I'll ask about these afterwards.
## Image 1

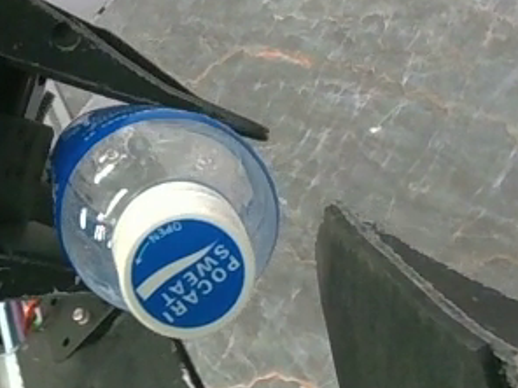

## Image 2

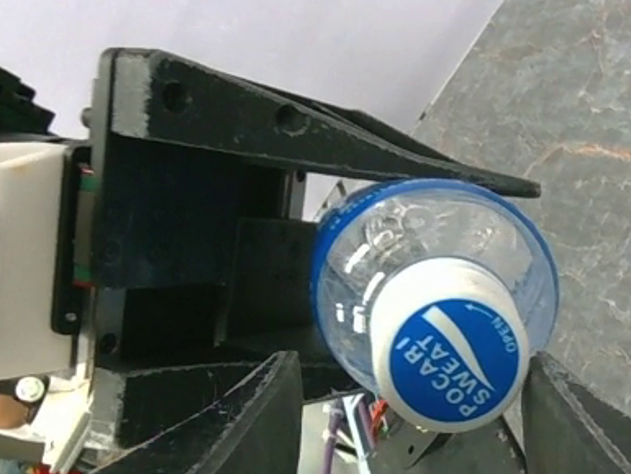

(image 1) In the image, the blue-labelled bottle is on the left.
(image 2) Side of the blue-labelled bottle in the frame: right.
